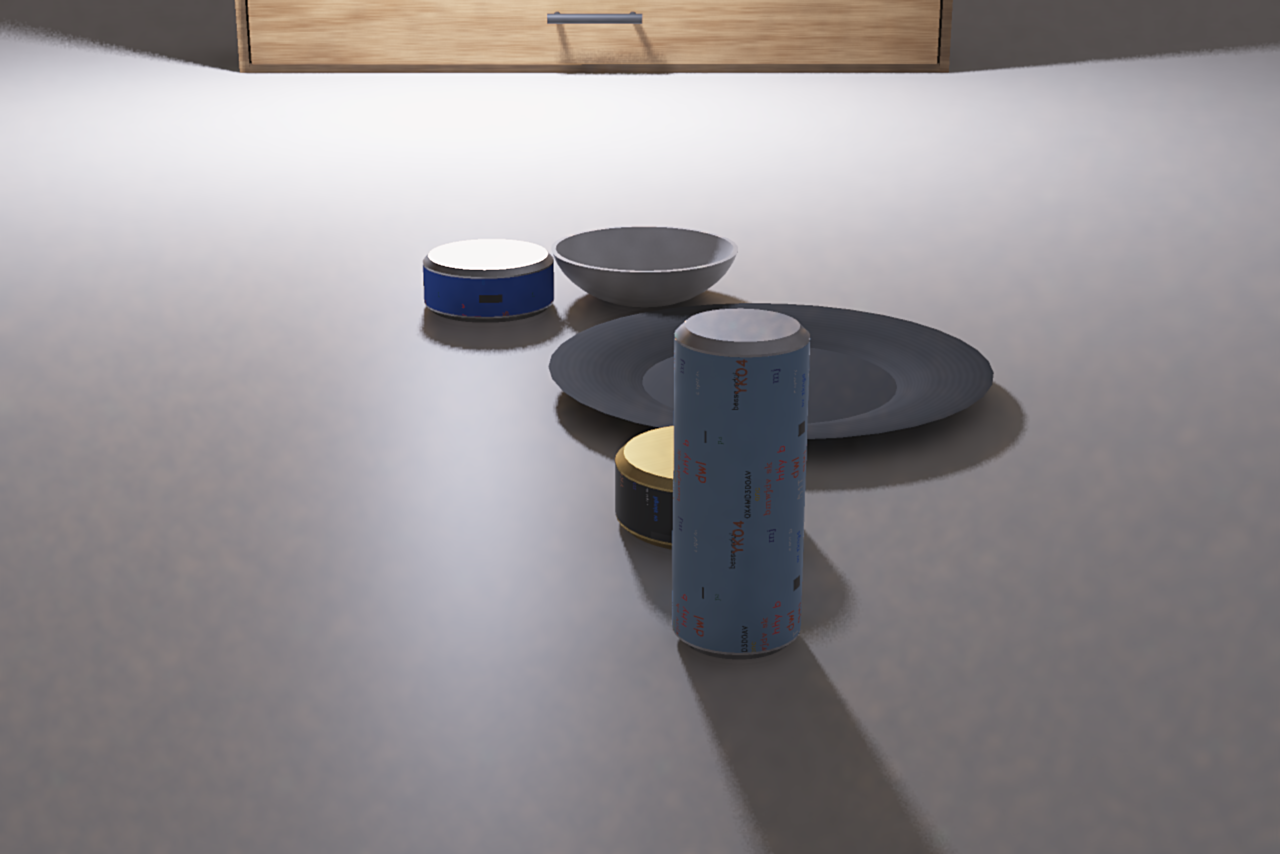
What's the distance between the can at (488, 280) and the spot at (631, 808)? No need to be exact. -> 594 millimeters
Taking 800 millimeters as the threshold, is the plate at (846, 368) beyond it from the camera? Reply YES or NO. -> YES
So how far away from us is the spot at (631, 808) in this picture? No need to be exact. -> 672 millimeters
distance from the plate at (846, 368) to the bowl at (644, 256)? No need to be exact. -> 246 millimeters
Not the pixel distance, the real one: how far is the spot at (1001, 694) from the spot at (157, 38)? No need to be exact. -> 1875 millimeters
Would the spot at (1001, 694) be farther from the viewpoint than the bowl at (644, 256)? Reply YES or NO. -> NO
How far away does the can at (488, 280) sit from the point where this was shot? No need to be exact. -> 1214 millimeters
